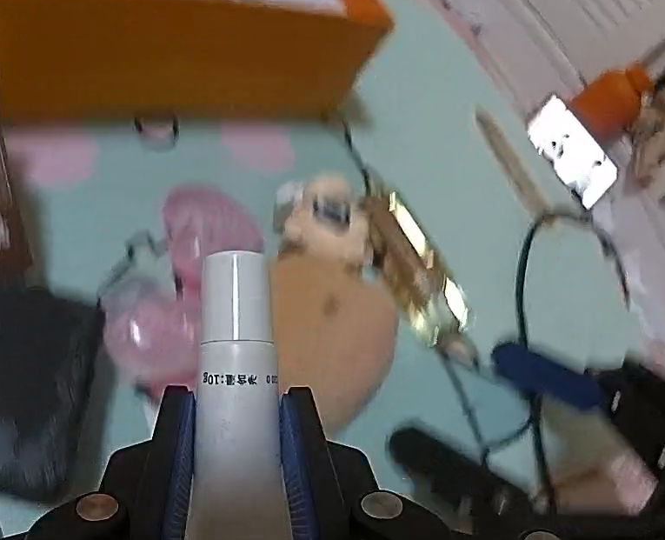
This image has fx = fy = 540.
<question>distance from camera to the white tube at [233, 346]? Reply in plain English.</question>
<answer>About 11.6 cm.</answer>
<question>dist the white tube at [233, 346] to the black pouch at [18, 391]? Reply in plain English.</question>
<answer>About 5.6 cm.</answer>
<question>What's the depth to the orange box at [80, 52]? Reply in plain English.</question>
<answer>I'd estimate 16.0 cm.</answer>
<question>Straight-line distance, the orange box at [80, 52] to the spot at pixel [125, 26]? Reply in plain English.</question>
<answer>They're about 1.9 cm apart.</answer>
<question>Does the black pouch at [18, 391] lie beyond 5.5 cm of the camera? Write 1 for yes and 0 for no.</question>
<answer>1</answer>
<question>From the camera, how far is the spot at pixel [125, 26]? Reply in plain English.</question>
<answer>15.9 cm from the camera.</answer>
